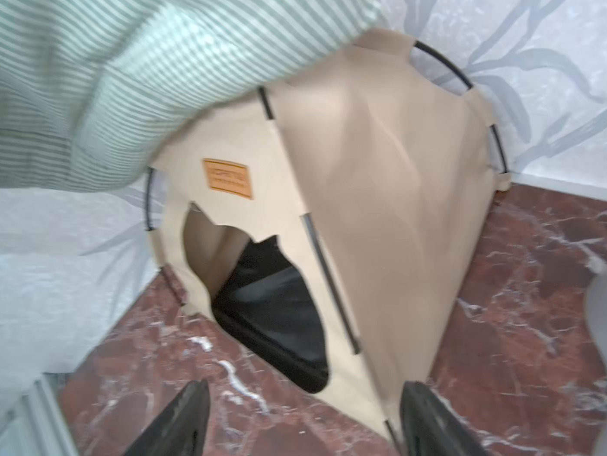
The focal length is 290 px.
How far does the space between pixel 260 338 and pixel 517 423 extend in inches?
13.41

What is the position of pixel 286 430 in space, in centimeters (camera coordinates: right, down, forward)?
(-2.2, 25.1, 39.1)

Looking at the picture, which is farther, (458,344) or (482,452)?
(458,344)

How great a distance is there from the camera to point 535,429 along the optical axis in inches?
12.34

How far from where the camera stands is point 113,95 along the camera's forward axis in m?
0.195

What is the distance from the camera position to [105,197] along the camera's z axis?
23.05 inches

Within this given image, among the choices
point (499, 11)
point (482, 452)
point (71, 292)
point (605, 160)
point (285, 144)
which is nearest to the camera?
point (482, 452)

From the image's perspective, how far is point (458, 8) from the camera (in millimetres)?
383

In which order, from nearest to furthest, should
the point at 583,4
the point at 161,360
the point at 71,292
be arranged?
the point at 583,4, the point at 161,360, the point at 71,292

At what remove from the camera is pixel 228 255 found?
1.777 ft

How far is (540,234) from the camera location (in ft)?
1.369

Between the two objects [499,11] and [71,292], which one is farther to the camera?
[71,292]

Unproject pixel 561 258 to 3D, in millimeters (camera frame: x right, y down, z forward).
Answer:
(347, 38, 392)

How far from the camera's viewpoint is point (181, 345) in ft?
1.703

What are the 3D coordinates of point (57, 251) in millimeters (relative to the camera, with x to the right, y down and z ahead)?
(-468, 42, 552)

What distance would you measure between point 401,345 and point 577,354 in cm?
21.6

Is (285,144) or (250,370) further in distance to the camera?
(250,370)

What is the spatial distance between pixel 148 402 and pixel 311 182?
473mm

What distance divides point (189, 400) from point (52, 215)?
0.619 metres

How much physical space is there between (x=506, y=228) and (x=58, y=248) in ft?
2.555

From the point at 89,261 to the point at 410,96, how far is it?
65.5 centimetres

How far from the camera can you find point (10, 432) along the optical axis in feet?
1.772

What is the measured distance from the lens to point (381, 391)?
0.821 feet
